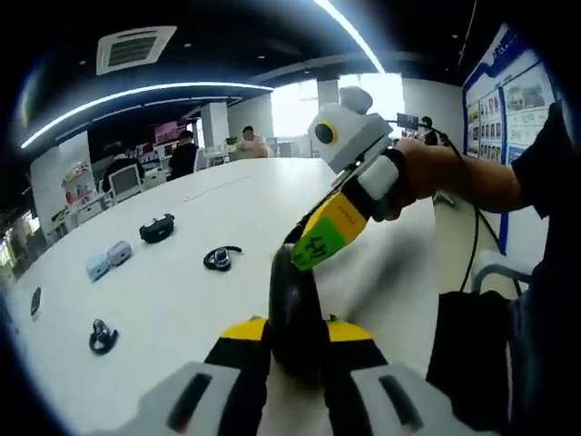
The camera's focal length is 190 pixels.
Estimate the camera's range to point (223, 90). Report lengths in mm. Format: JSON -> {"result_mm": 4108}
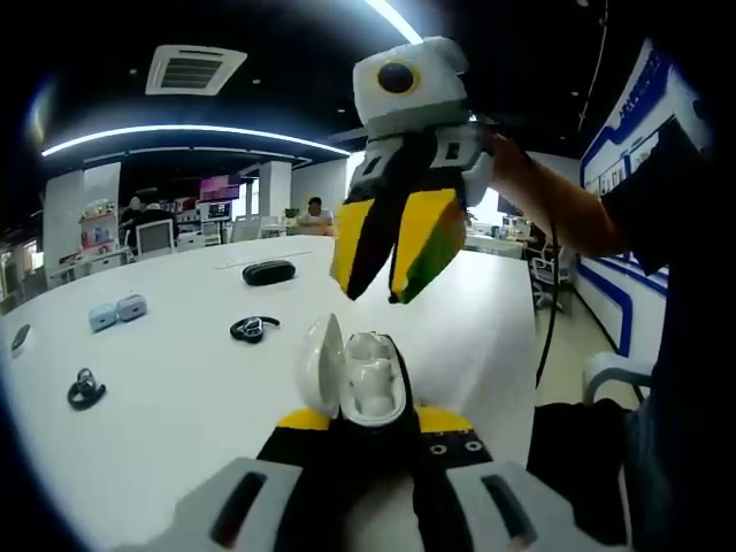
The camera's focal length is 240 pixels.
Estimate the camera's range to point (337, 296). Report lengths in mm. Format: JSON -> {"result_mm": 313}
